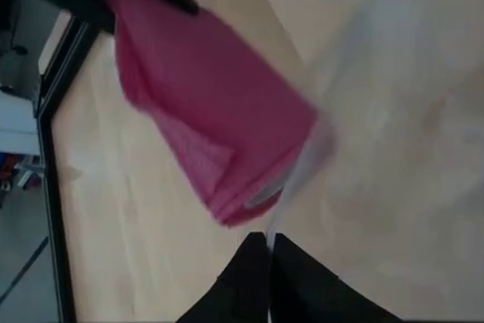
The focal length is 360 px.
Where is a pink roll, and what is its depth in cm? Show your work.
Position in the image: (234, 117)
Opposite edges: (155, 120), (251, 50)
Size in pixels = sqrt((251 - 155)^2 + (120 - 50)^2) = 119 px
Physical size: about 3.9 cm
Distance = focal length * physical size / size in pixels = 360 * 3.9 / 119 = 11.8 cm
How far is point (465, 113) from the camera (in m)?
0.196
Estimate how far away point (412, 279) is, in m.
0.209
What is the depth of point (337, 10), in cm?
25.7
